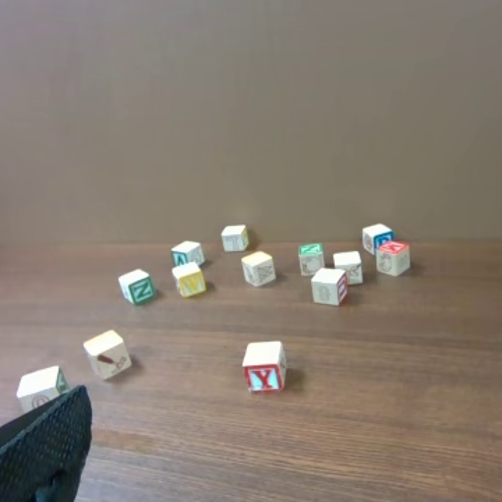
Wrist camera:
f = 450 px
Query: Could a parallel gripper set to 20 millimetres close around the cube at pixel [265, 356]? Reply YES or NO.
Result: NO
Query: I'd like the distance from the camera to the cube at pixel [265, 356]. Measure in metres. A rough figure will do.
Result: roughly 0.38 metres
